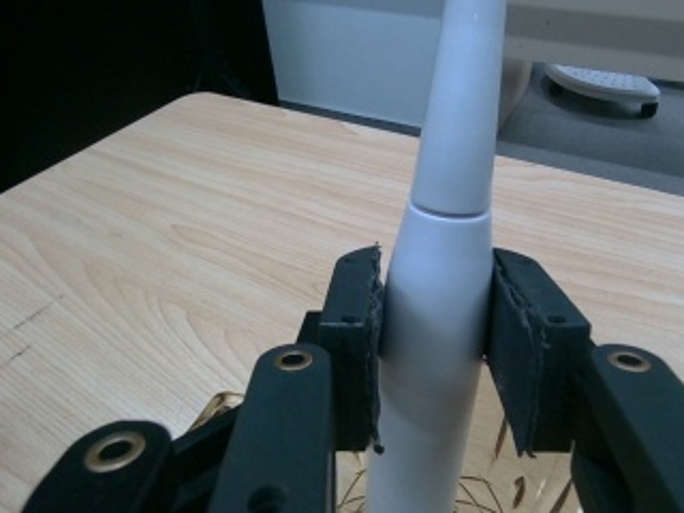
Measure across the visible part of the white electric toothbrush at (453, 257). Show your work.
Actual size ≈ 1.9 cm
Edge pixels: (394, 251), (490, 262)
Apparent size = sqrt((490 - 394)^2 + (262 - 251)^2) = 97 px
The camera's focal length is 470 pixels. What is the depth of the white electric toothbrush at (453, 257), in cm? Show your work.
Depth = focal length * actual size / apparent size = 470 * 1.9 / 97 = 9.2 cm
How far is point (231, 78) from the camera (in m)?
1.356
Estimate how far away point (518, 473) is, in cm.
19.7
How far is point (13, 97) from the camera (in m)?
1.059
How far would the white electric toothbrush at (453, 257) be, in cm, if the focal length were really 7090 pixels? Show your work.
Depth = focal length * actual size / apparent size = 7090 * 1.9 / 97 = 138.9 cm
